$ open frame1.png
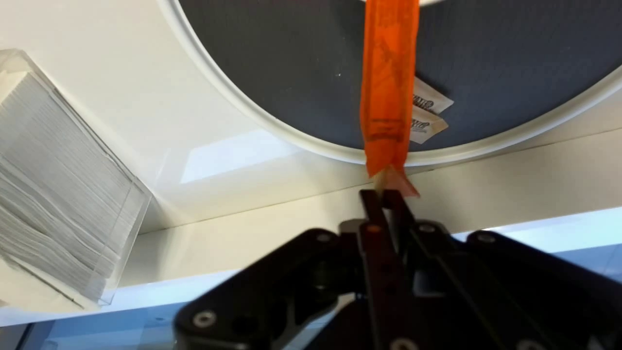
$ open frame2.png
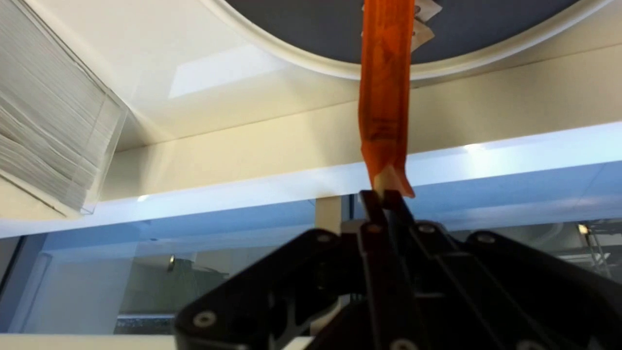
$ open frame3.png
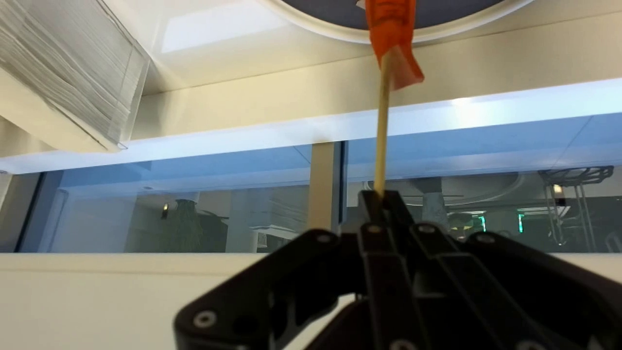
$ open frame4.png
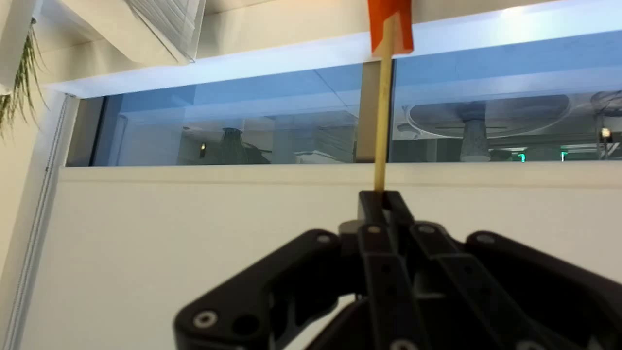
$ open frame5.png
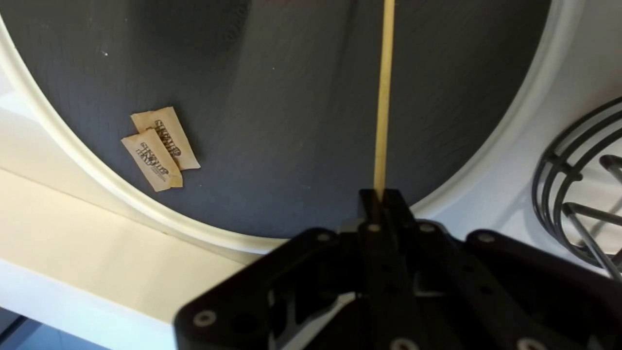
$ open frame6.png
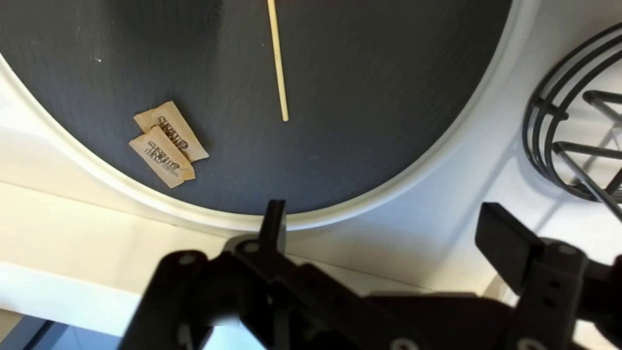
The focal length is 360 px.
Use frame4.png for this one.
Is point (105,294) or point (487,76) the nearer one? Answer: point (487,76)
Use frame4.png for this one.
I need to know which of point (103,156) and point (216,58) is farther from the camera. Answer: point (103,156)
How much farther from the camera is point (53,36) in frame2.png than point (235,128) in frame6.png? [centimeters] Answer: 8.6 cm
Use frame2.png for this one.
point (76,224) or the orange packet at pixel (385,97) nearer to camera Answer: the orange packet at pixel (385,97)
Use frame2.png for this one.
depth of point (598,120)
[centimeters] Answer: 38.2 cm
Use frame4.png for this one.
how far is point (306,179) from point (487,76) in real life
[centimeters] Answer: 42.0 cm
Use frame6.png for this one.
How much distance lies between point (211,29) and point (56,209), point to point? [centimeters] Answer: 31.2 cm
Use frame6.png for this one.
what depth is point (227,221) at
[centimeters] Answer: 39.6 cm
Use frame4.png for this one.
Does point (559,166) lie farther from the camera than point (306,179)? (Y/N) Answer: N
